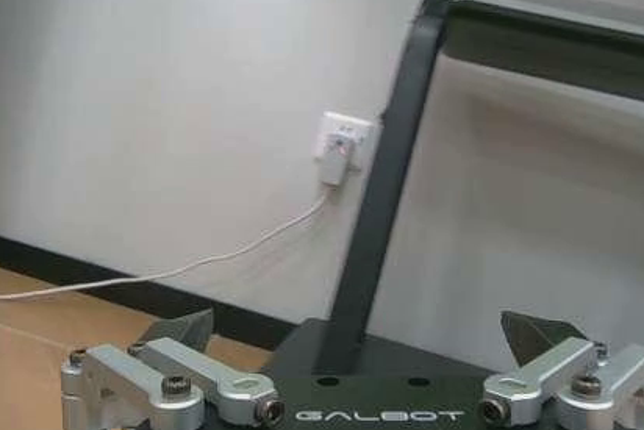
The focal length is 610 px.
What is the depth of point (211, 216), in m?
1.102
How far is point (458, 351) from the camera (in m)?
1.045
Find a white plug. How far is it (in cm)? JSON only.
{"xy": [338, 150], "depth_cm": 102.4}
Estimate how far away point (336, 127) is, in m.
1.058
